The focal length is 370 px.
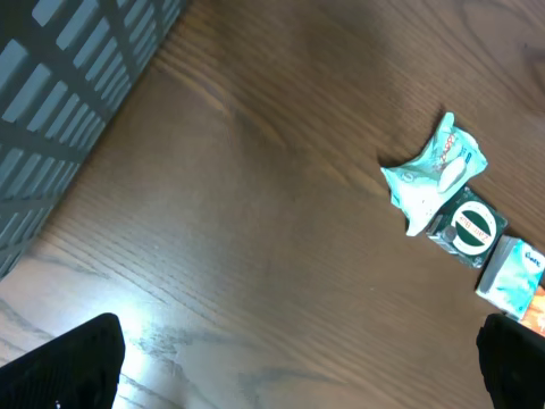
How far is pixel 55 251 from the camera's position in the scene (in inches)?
12.92

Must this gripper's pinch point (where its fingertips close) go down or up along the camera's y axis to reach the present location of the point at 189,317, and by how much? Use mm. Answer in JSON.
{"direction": "down", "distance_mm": 71}

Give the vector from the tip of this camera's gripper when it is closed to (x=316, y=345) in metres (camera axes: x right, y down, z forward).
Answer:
(0.038, 0.108, 0.273)

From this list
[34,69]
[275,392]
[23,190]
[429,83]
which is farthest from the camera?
[429,83]

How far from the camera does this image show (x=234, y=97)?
355mm

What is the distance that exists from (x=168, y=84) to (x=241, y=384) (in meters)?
0.290

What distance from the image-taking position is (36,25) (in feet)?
0.506

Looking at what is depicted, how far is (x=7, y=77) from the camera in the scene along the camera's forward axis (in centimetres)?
15.6

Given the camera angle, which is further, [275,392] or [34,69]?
[275,392]

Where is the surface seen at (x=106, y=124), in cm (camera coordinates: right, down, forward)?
(-13.9, -6.7, 31.9)

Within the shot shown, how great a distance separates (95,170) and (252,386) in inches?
9.75

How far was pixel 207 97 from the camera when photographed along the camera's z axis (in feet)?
1.149

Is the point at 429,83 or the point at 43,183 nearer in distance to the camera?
the point at 43,183

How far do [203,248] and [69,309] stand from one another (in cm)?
12.4

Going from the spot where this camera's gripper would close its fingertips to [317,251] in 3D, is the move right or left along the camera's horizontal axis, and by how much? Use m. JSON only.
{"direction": "right", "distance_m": 0.040}

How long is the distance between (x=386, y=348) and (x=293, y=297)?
0.386 ft

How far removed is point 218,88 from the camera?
1.155ft

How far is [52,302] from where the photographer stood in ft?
1.076

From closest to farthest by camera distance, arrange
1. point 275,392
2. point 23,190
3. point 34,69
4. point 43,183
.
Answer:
1. point 34,69
2. point 23,190
3. point 43,183
4. point 275,392

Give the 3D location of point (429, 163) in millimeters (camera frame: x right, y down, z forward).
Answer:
(160, -42, 364)

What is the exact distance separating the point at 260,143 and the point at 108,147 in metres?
0.136

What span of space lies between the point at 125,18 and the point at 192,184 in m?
0.153

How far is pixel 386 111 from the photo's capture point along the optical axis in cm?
38.1

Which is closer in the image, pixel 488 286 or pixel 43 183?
pixel 43 183

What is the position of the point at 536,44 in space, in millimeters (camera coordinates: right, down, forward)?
(314, -190, 414)

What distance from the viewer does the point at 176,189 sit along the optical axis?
345 mm

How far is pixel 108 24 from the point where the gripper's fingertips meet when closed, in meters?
0.204
